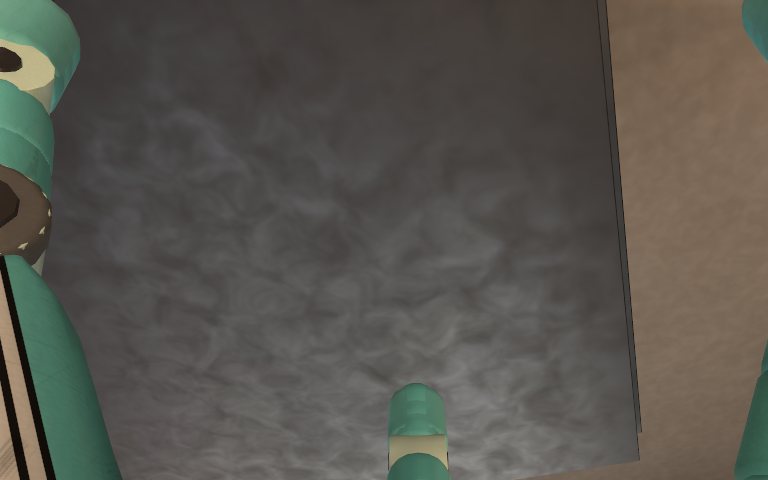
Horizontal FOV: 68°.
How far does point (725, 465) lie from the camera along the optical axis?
8.536 feet

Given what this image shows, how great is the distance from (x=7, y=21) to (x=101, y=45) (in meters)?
0.499

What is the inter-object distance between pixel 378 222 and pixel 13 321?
0.601 metres

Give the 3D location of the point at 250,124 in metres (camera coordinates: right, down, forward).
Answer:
(-0.136, -0.117, 0.582)

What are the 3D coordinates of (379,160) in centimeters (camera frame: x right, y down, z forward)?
(-0.5, -8.4, 60.7)

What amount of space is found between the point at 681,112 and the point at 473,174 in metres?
1.141

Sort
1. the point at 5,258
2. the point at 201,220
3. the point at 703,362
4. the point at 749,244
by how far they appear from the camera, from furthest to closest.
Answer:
the point at 703,362, the point at 749,244, the point at 201,220, the point at 5,258

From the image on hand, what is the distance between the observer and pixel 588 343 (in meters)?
0.791

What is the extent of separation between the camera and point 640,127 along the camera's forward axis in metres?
1.523

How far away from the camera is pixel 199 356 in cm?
81.5

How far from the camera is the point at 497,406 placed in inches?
34.90

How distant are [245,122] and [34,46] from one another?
1.633 ft

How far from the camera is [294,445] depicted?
0.961m

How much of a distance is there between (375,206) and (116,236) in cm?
31.0

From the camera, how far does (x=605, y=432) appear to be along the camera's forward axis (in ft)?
3.050

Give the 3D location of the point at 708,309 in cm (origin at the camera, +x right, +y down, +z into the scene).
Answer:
(111.2, 23.8, 196.0)

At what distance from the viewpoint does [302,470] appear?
1.012 meters

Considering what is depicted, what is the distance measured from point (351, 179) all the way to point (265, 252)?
15.1 cm

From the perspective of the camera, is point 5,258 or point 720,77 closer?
point 5,258

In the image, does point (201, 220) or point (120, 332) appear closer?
point (201, 220)

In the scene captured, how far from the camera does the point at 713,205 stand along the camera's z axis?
5.522 feet

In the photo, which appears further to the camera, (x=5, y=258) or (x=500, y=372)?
(x=500, y=372)

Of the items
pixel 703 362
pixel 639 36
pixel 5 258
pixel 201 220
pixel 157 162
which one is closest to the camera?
pixel 5 258
